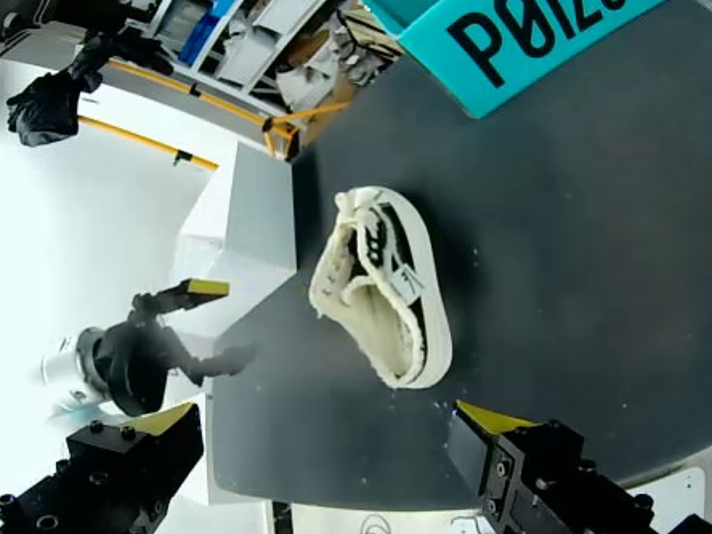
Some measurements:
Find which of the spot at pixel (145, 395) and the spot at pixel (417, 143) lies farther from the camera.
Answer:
Farther: the spot at pixel (417, 143)
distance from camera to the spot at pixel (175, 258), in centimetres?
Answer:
Estimated at 81.8 cm.
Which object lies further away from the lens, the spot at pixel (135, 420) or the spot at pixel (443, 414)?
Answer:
The spot at pixel (443, 414) is farther.
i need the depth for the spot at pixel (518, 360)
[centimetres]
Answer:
27.1 cm or so.
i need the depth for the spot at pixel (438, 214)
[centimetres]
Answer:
It's about 39.2 cm away.
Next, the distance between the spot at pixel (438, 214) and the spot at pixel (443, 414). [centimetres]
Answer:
They're about 22.5 cm apart.
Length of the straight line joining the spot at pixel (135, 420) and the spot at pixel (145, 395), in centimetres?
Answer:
Approximately 26.0 cm.
